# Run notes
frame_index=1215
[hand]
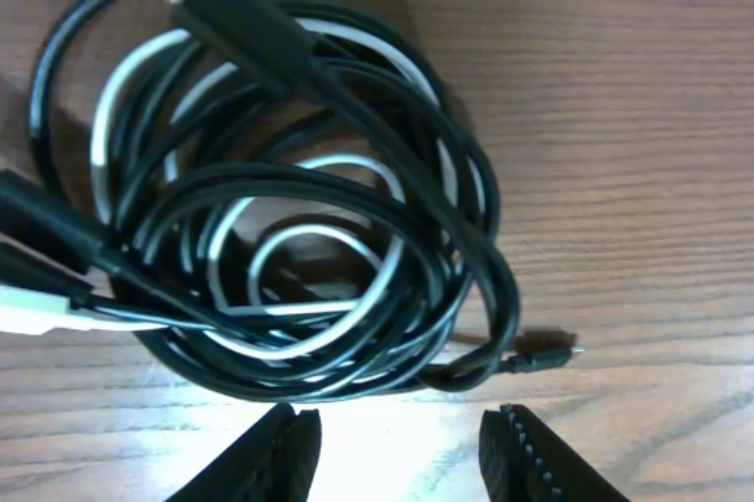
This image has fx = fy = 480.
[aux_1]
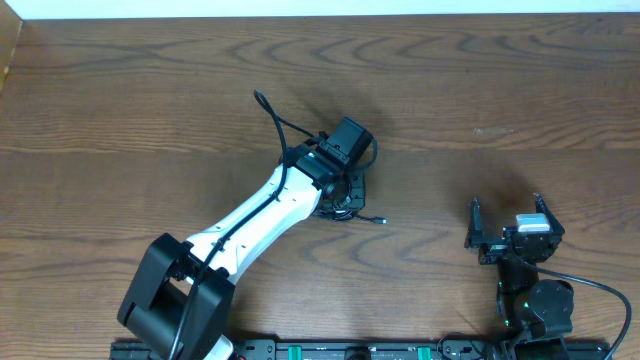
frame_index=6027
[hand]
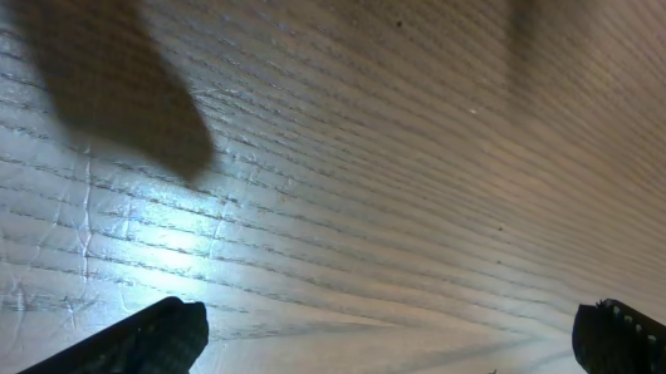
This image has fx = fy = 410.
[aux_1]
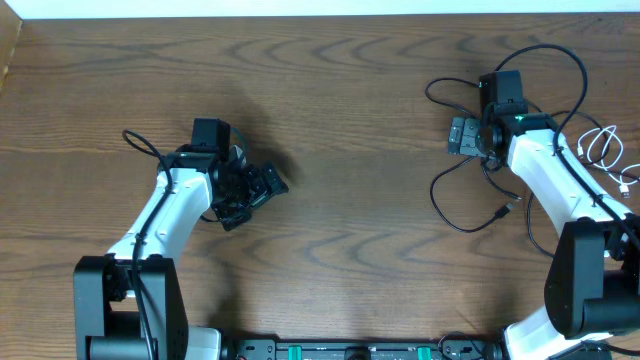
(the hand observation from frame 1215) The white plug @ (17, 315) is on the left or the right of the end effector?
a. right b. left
b
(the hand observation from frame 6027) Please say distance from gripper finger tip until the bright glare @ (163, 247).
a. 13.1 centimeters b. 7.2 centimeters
b
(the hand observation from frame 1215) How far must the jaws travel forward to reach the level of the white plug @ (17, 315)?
1.6 centimeters
